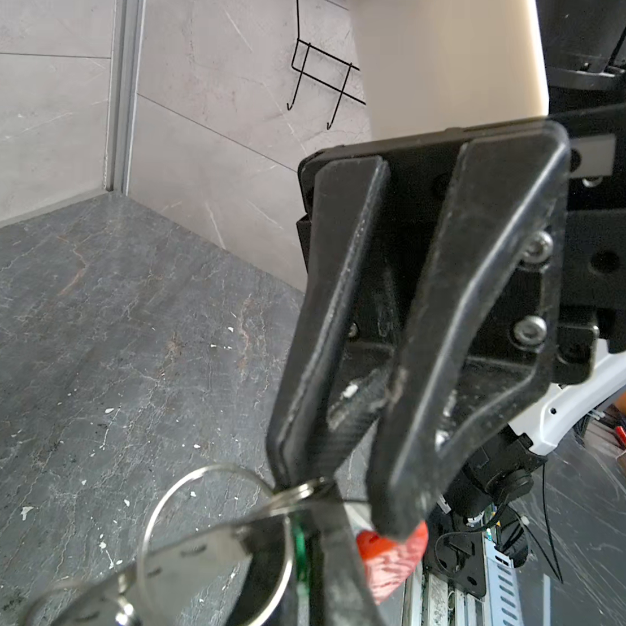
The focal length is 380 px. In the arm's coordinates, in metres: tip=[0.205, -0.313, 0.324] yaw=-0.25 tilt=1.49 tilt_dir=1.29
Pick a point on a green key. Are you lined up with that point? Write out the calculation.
Green key: pixel (298, 542)
Where the gripper would land if it went straight down: (303, 504)
Gap right in the picture ≈ -0.006 m
Gap up in the picture ≈ -0.016 m
Picture right, in the arm's axes = (cos(yaw), sin(yaw)) = (cos(-0.25), sin(-0.25)) = (0.969, -0.247)
Picture up, in the arm's axes = (-sin(yaw), cos(yaw)) = (0.247, 0.969)
Move = gap right × picture right + gap up × picture up = -0.006 × (0.969, -0.247) + (-0.016) × (0.247, 0.969) = (-0.010, -0.014) m
Target = tip + move = (0.205, -0.313) + (-0.010, -0.014) = (0.195, -0.327) m
Length of the move = √((-0.010)² + (-0.014)²) = 0.017 m
Lined up (within 0.02 m)? 0.017 < 0.02, so yes
